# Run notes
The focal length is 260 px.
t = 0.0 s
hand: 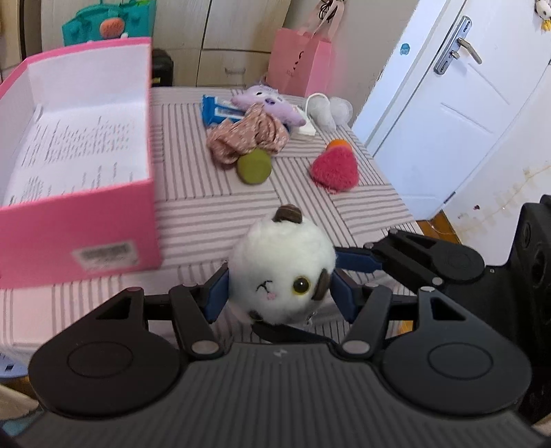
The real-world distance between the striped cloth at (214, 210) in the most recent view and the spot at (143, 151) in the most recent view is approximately 4.8 inches.
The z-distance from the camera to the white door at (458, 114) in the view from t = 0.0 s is 28.9 inches.
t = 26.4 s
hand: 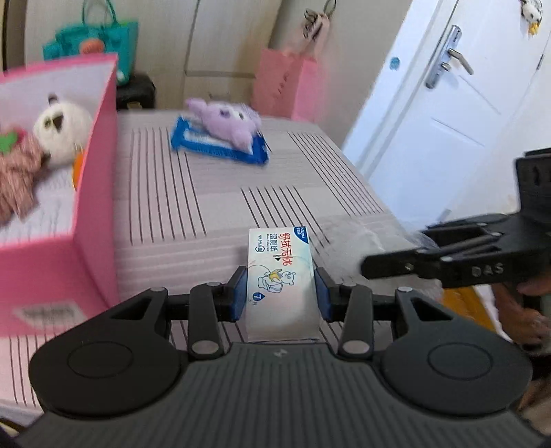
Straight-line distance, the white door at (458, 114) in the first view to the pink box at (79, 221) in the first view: 42.0 inches.
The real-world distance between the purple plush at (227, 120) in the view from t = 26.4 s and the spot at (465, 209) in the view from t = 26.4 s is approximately 56.5 inches.
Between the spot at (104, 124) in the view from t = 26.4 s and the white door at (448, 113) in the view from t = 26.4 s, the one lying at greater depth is the white door at (448, 113) in the view from t = 26.4 s.
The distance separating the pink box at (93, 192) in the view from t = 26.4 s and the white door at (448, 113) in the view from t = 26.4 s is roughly 37.0 inches.
